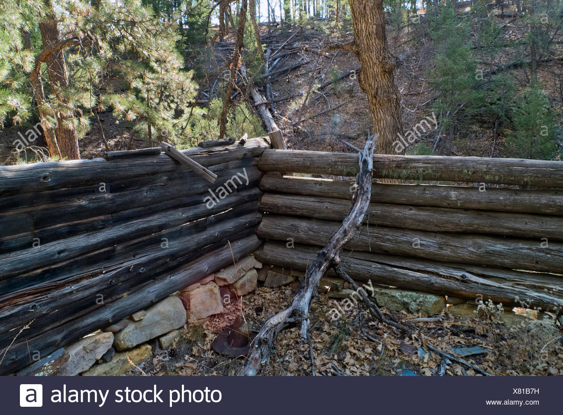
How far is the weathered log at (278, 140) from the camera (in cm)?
592.6
